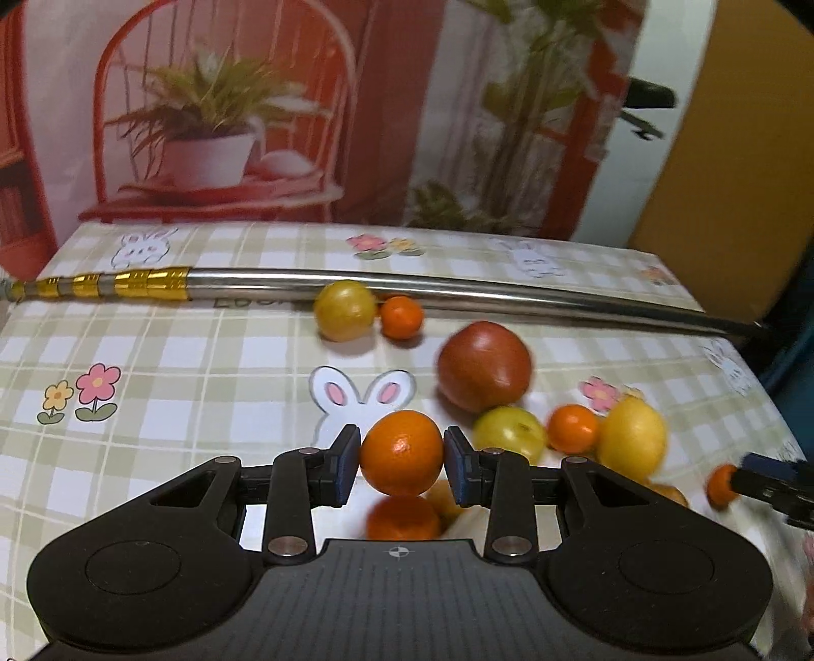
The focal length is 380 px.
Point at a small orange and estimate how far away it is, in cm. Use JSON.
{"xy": [402, 452], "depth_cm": 13.9}
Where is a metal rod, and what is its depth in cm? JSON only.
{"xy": [509, 297], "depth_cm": 33.9}
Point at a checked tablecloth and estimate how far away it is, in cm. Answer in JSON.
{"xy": [203, 366], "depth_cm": 25.6}
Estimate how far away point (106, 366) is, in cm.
23.4
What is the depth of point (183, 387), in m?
0.240
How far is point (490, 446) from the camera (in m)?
0.214
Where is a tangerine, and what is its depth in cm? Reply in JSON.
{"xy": [402, 318], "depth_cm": 29.5}
